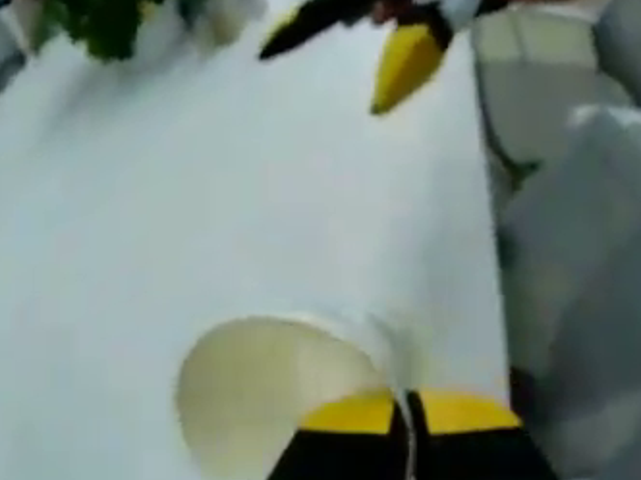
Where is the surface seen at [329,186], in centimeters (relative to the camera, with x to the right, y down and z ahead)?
(0.9, -5.8, 44.3)

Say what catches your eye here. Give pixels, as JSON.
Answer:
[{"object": "white paper cup", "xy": [263, 396]}]

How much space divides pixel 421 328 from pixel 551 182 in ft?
0.560

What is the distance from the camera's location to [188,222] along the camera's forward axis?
447 millimetres

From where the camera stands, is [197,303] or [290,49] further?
[197,303]

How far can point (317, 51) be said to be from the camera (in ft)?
2.012

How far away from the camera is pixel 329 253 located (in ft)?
1.295

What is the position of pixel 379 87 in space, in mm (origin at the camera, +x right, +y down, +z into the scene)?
(26, -72, 184)

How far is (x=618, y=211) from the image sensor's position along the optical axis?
0.243 metres

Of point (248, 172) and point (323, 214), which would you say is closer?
point (323, 214)

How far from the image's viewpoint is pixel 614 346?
23.5 cm

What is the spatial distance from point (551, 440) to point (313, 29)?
37.7 cm

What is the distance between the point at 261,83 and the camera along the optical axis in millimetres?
580

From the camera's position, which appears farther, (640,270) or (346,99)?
(346,99)

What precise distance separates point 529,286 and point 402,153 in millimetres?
209

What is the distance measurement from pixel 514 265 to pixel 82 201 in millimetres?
544

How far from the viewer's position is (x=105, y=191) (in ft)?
1.660

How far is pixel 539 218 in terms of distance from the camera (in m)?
0.325
